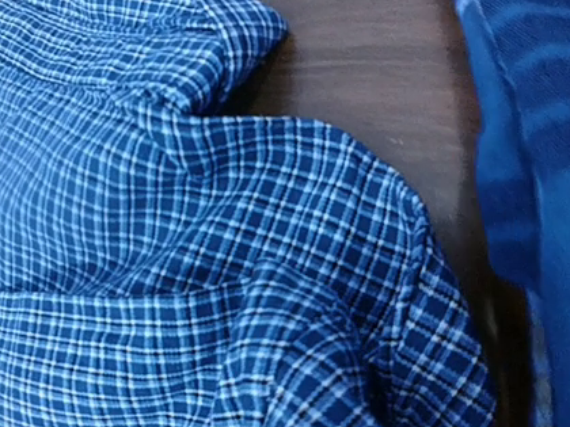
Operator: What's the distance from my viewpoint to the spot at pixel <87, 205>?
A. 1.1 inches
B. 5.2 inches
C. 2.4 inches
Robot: B. 5.2 inches
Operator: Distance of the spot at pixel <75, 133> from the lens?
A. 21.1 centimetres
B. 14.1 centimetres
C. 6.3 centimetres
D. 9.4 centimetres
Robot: B. 14.1 centimetres
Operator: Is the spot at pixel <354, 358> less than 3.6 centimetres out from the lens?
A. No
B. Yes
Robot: A. No
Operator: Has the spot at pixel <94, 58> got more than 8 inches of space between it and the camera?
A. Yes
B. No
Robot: B. No
